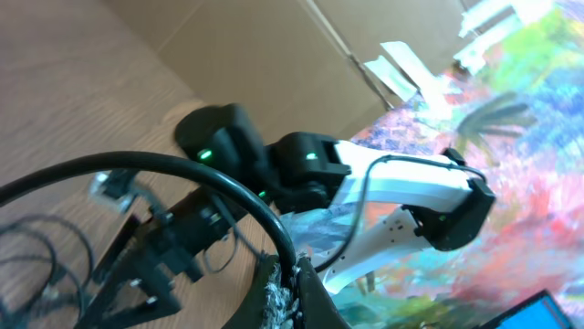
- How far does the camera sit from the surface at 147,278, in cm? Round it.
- 24 cm
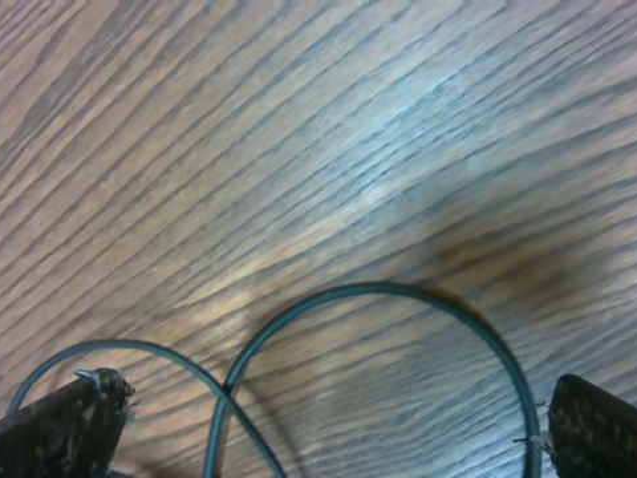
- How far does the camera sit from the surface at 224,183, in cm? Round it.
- 16 cm
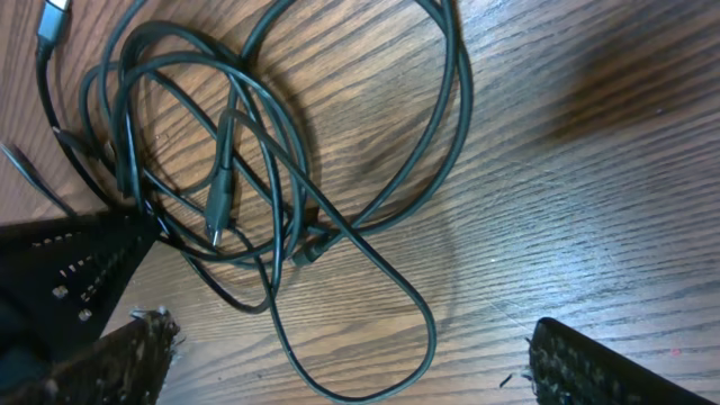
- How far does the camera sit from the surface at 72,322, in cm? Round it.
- 19 cm
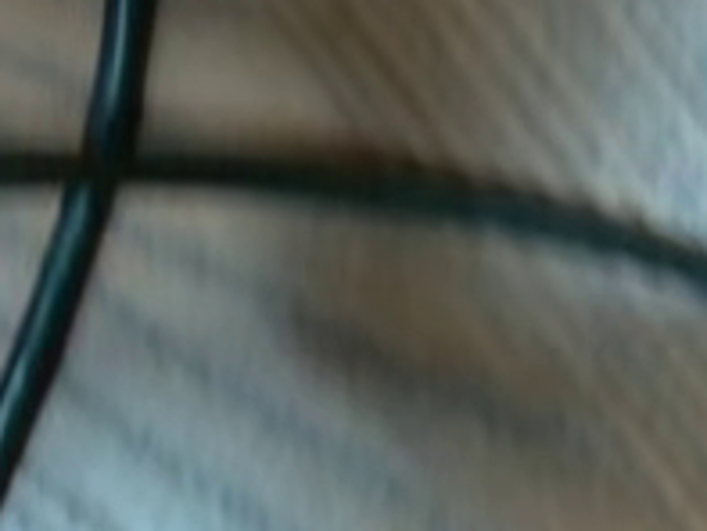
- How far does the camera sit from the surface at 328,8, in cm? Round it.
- 13 cm
